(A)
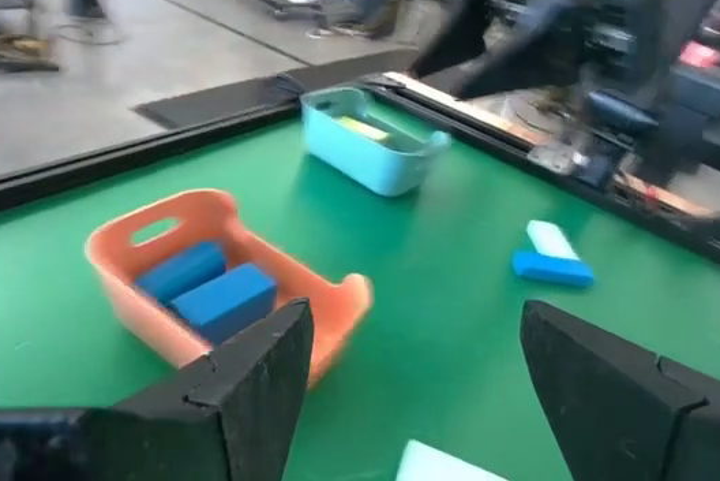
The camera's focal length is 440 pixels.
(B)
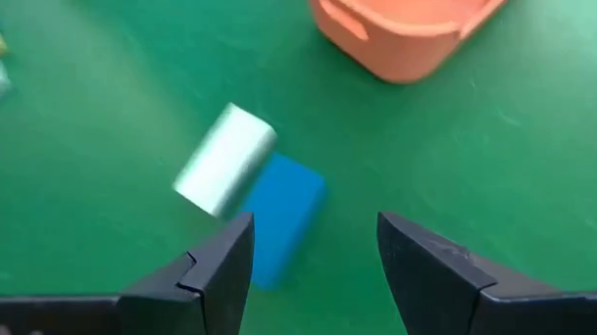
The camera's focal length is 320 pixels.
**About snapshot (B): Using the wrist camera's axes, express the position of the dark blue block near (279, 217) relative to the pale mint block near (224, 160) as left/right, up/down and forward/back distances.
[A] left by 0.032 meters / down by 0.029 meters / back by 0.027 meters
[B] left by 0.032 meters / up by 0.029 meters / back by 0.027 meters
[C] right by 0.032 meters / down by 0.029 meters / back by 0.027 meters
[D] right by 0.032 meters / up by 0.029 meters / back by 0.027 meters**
C

